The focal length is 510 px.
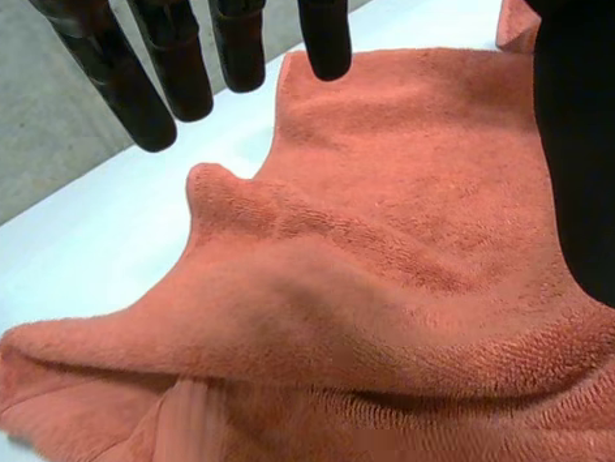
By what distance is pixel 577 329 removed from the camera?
0.200 m

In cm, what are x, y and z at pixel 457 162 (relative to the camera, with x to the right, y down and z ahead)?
(10.6, -4.8, 35.6)

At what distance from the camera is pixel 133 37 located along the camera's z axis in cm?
68.7

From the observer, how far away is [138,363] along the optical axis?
0.261 metres

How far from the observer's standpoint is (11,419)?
0.277 metres

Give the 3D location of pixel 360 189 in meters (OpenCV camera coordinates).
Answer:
(0.038, -0.029, 0.369)

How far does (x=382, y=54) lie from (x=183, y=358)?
1.052 ft

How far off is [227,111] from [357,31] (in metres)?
0.238

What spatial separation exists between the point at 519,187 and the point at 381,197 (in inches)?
3.52

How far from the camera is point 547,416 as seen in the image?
0.619 feet

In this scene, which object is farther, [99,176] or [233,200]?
[99,176]

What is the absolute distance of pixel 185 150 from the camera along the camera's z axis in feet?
1.995

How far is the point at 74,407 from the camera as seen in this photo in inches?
10.64

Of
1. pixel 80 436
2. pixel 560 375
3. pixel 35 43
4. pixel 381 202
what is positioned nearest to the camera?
pixel 560 375

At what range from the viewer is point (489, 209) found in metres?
0.304

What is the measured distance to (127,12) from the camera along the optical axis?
67.3 cm

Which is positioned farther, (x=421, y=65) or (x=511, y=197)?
(x=421, y=65)

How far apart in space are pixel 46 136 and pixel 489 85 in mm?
538

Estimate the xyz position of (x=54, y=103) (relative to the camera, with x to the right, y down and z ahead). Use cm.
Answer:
(-31.5, -15.8, 65.4)

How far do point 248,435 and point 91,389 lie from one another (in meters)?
0.108

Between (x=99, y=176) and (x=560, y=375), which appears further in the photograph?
(x=99, y=176)

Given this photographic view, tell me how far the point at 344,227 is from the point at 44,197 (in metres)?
0.514

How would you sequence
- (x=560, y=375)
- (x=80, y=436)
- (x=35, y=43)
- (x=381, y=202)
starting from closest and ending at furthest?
(x=560, y=375) → (x=80, y=436) → (x=381, y=202) → (x=35, y=43)
